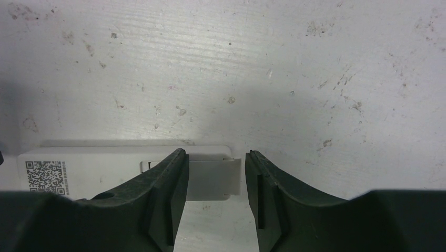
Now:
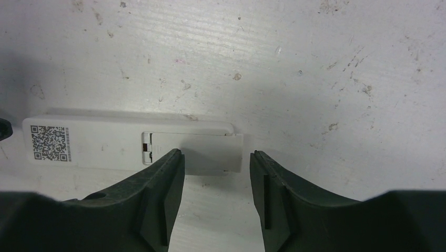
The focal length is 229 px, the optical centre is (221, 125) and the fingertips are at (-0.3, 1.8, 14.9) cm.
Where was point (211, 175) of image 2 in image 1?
[211, 199]
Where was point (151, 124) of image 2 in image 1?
[148, 151]
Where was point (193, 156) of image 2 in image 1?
[193, 182]
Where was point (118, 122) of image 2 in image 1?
[115, 151]
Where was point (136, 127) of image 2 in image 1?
[134, 155]
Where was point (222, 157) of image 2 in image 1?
[222, 181]
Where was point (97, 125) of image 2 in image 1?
[94, 155]
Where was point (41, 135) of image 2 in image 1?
[37, 170]
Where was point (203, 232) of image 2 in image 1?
out of view
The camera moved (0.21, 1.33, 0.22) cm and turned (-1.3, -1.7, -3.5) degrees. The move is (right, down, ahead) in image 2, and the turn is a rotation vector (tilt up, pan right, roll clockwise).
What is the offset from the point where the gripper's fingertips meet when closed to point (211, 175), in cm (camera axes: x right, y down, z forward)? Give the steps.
Same point in image 1: (211, 199)
Lens distortion: small
Corrected for the turn = (211, 199) rotated by (1.3, 1.7, 3.5) degrees = (214, 193)
Parallax in y = 193 − 175 = 18 px
Pixels from centre = 193 − 125 = 68 px
Depth = (focal length × move down − pixels from centre × move ahead) ÷ parallax = (229 × 1.33 − 68 × 0.22) ÷ 18 = (304.57 − 14.96) ÷ 18 = 289.61 ÷ 18 = 16.1 cm
Right of the camera = (x − centre x) × depth ÷ focal length = (211 − 221) × 16.1 ÷ 229 = -0.7 cm
Down from the camera = (y − centre y) × depth ÷ focal length = (175 − 125) × 16.1 ÷ 229 = 3.5 cm
Offset = (right, down, depth) − fingertips = (-0.7, 3.5, 16.1) − (-0.3, 1.8, 14.9) = (-0.4, 1.7, 1.2) cm
Would the fingertips close on that exact spot? no
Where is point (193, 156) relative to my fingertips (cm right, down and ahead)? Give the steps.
Same point in image 1: (193, 182)
Lens distortion: small
Corrected for the turn = (193, 182) rotated by (1.3, 1.7, 3.5) degrees = (197, 175)
Parallax in y = 175 − 156 = 19 px
Pixels from centre = 175 − 125 = 50 px
Depth = (focal length × move down − pixels from centre × move ahead) ÷ parallax = (229 × 1.33 − 50 × 0.22) ÷ 19 = (304.57 − 11) ÷ 19 = 293.57 ÷ 19 = 15.5 cm
Right of the camera = (x − centre x) × depth ÷ focal length = (193 − 221) × 15.5 ÷ 229 = -1.9 cm
Down from the camera = (y − centre y) × depth ÷ focal length = (156 − 125) × 15.5 ÷ 229 = 2.1 cm
Offset = (right, down, depth) − fingertips = (-1.9, 2.1, 15.5) − (-0.3, 1.8, 14.9) = (-1.6, 0.3, 0.6) cm
Would the fingertips close on that exact spot? yes
